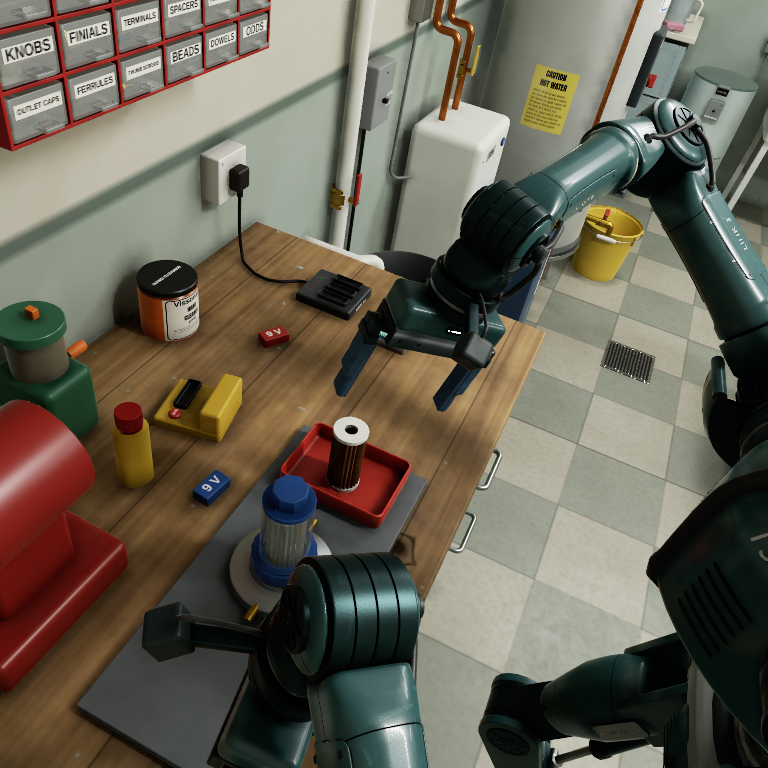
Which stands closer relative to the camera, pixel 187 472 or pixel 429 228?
pixel 187 472

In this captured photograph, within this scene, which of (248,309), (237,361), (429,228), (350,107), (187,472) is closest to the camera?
(187,472)

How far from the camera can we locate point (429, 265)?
193.5 centimetres

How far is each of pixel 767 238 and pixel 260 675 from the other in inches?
166.59

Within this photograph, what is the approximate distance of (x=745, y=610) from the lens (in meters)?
0.53

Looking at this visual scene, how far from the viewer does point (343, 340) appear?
1181mm

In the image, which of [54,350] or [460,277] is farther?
[54,350]

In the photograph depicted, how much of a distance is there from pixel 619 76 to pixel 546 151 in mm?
321

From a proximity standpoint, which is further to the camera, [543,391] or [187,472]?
[543,391]

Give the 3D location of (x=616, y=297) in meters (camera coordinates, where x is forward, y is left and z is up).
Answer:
(3.123, -1.065, 0.396)

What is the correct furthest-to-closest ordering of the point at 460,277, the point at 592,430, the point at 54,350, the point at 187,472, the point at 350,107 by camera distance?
the point at 592,430
the point at 350,107
the point at 187,472
the point at 54,350
the point at 460,277

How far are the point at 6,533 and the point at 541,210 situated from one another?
1.785ft

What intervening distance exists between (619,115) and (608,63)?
0.751 feet

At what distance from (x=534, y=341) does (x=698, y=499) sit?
133.4 centimetres

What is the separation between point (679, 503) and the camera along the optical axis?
223.2 centimetres

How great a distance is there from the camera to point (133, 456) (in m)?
0.85

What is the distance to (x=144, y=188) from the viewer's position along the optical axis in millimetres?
1055

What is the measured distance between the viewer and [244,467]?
0.94 metres

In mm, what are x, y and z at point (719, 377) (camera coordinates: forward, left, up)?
(731, -360, 7)

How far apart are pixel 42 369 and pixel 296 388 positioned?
0.37 metres

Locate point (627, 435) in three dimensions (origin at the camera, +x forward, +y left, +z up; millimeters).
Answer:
(2438, -871, -184)

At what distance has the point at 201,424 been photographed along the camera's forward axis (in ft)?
3.10

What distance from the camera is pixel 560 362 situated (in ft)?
8.84
